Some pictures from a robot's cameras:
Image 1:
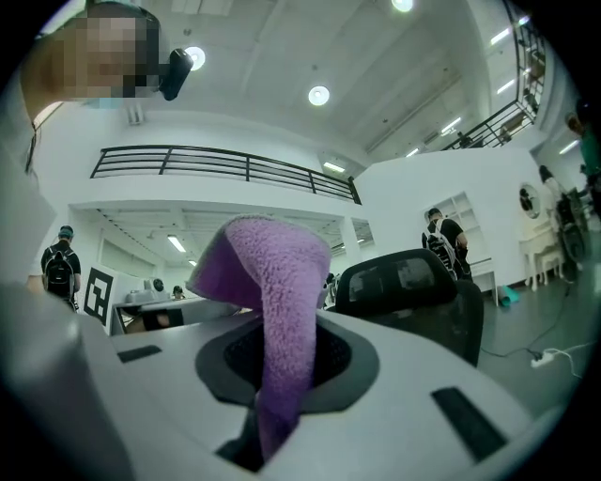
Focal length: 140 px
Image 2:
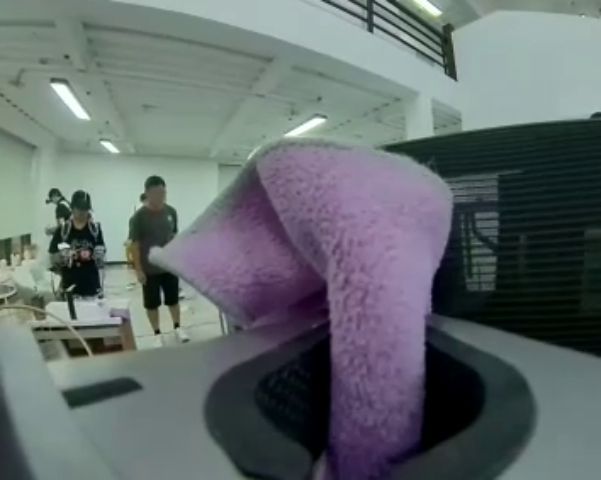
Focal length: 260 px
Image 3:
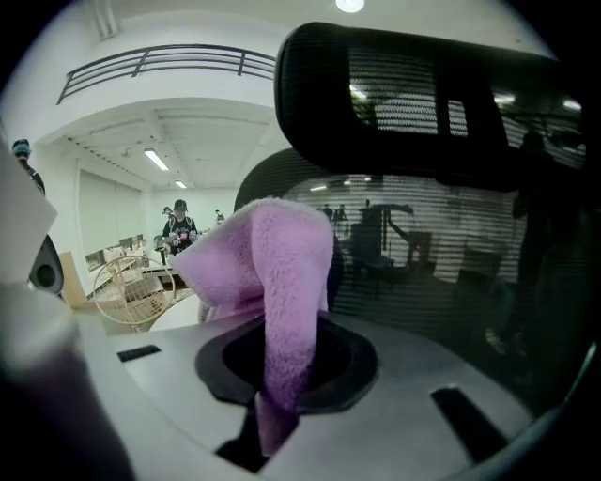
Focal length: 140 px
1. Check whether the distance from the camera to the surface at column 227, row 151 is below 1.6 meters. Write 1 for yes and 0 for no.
0
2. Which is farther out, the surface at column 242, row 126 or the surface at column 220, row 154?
the surface at column 220, row 154
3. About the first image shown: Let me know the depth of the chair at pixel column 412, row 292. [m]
~0.28 meters
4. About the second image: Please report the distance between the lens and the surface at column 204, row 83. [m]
~2.53 meters
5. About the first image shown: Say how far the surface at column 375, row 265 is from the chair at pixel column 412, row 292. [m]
~0.12 meters
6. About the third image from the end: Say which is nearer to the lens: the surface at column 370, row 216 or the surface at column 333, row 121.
the surface at column 370, row 216
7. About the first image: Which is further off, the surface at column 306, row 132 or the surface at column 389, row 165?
the surface at column 306, row 132
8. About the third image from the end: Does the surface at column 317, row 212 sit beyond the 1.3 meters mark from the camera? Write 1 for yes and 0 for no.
1
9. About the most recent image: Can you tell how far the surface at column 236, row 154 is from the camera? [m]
~2.82 meters
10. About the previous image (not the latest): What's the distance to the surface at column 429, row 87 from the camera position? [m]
~2.08 meters
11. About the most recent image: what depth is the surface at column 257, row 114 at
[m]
~1.45 meters
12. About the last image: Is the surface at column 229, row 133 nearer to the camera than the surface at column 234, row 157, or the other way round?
the surface at column 229, row 133
